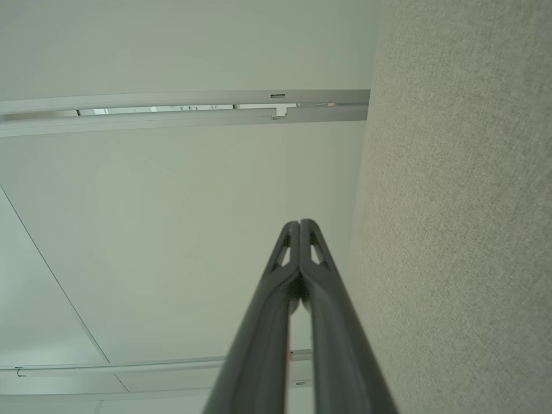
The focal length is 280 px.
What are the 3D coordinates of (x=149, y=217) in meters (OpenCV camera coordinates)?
(-0.358, 0.029, 0.821)

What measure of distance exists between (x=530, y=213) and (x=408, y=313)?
174 mm

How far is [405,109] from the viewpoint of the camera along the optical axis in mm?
275

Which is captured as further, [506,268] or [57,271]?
[57,271]

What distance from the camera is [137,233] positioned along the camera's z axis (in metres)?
0.849

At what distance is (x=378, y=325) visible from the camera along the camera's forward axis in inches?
14.45

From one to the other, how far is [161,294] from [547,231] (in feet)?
3.437

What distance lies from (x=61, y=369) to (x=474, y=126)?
1569mm

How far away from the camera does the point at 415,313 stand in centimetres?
26.6

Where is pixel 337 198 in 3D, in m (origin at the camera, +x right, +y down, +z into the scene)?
(0.177, -0.025, 0.812)

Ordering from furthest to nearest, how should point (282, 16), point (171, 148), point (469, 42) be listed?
1. point (171, 148)
2. point (282, 16)
3. point (469, 42)

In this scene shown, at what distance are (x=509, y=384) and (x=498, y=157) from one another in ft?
0.442

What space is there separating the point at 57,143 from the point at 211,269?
1.765 ft

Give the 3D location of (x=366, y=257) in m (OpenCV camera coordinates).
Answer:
(0.134, 0.075, 0.415)

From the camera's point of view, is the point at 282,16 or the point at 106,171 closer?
the point at 282,16

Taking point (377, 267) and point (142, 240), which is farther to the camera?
point (142, 240)

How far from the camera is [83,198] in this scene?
78.6 centimetres

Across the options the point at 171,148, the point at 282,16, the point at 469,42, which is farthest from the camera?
the point at 171,148

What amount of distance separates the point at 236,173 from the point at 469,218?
63.4cm

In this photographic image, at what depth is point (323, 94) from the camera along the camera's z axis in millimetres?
674

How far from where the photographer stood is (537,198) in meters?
0.135

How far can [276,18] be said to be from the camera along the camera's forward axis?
1.952ft

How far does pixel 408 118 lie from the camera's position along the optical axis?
267mm
